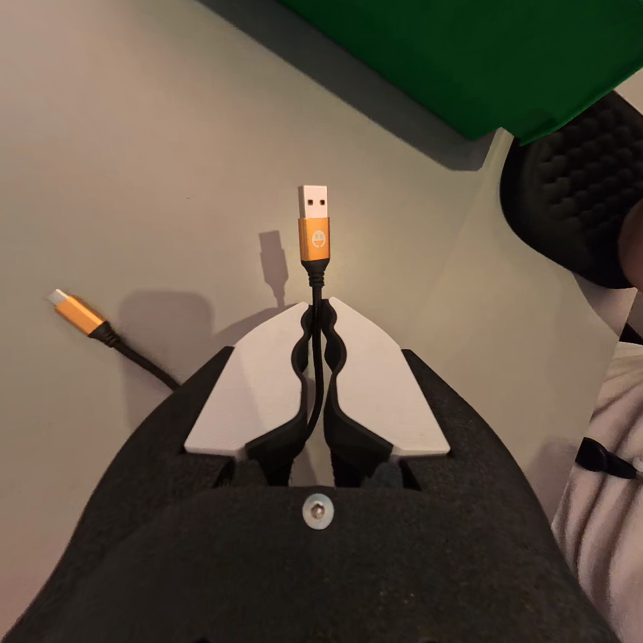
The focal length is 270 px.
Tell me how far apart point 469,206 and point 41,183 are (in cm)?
26.6

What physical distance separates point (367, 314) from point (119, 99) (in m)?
0.188

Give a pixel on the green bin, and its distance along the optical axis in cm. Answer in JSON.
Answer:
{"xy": [487, 62], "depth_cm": 13.9}

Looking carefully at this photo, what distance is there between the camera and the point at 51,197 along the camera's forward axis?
0.141 metres

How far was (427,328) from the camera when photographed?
0.680 feet

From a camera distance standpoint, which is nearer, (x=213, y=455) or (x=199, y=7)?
(x=213, y=455)

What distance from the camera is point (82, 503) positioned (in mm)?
159

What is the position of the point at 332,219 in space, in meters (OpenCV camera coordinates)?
(0.007, -0.068, 0.180)

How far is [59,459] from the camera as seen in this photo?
154 millimetres

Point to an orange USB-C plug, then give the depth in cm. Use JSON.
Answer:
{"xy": [74, 314], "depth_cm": 14.2}

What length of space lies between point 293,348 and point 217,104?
0.157m

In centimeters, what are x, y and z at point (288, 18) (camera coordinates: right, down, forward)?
(-2.0, -18.0, 16.0)

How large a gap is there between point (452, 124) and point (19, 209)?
0.868ft

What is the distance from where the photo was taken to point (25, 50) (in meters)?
0.132

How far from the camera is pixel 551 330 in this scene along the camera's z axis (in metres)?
0.238

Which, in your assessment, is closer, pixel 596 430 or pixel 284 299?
pixel 284 299

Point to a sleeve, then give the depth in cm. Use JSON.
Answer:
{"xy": [591, 509], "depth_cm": 27.0}

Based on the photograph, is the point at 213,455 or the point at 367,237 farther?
the point at 367,237

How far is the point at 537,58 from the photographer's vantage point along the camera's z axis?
0.127m

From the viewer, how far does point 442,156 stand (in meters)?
0.195
